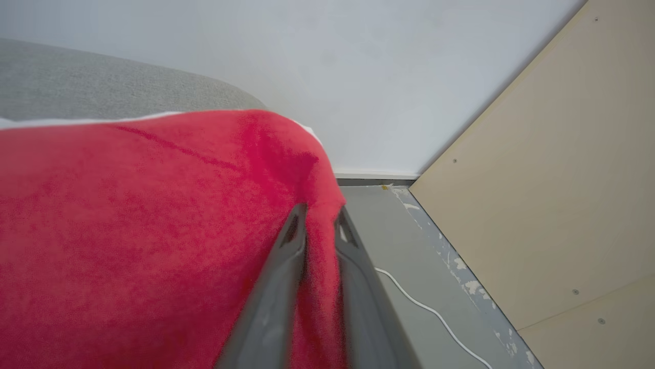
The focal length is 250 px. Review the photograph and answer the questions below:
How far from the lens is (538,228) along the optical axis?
638mm

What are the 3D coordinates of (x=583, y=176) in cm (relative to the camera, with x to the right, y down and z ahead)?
(61.1, -6.7, 57.0)

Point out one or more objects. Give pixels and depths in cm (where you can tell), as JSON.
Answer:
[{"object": "garment", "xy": [153, 230]}, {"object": "floor", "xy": [399, 245]}, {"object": "beige board", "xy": [553, 179], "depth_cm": 61.3}, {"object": "white wall", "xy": [358, 77]}, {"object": "white cable", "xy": [442, 320]}]

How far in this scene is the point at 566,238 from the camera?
59.1 centimetres

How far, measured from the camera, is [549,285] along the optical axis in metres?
0.618

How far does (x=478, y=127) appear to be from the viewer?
74.7 cm

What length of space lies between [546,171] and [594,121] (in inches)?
5.70

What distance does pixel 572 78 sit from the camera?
57.2cm

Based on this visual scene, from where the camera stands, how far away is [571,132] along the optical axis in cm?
58.3

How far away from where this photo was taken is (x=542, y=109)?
2.058ft

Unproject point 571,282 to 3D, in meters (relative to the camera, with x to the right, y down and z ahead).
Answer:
(0.598, 0.192, 0.584)

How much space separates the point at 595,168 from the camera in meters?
0.553

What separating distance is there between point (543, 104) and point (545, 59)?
115 millimetres

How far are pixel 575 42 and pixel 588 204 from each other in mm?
391
